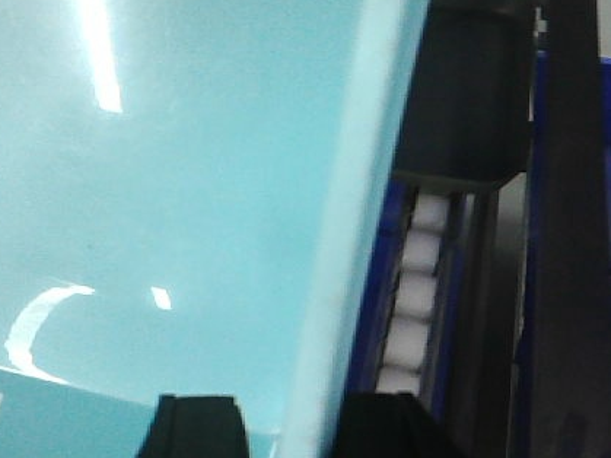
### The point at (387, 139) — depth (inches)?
4.1

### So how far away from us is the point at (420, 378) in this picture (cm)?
42.2

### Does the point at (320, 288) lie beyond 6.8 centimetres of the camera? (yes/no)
yes

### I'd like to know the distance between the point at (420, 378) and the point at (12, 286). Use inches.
10.3

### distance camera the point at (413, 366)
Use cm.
42.8

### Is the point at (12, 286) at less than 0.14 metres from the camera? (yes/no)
no

